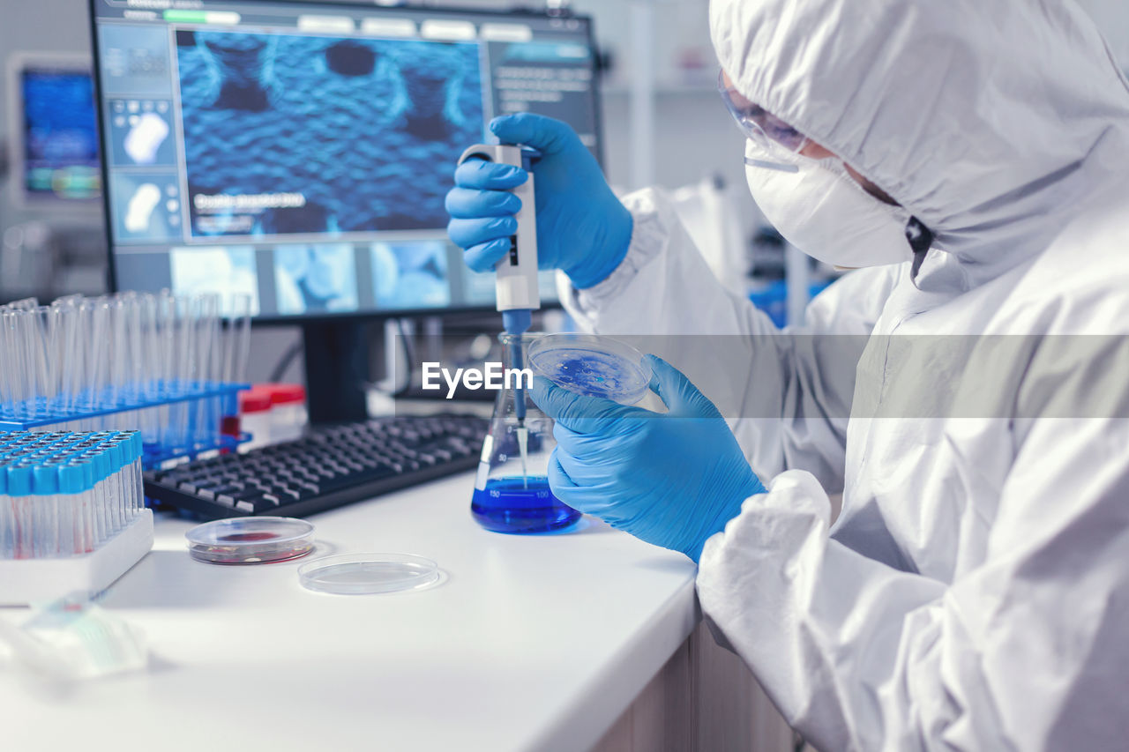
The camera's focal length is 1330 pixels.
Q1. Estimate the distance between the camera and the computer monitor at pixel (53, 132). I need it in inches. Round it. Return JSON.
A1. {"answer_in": 109}

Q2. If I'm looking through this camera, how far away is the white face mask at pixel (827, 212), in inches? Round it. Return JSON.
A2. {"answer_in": 37}

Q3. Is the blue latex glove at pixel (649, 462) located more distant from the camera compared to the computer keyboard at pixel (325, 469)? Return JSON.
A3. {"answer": false}

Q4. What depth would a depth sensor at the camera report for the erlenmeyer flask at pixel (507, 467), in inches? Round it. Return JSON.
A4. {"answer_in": 39}

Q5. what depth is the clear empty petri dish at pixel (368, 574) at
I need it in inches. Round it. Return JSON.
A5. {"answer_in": 34}

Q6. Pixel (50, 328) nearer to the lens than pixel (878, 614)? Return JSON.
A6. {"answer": false}

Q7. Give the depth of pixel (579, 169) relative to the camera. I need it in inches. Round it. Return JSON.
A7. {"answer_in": 46}

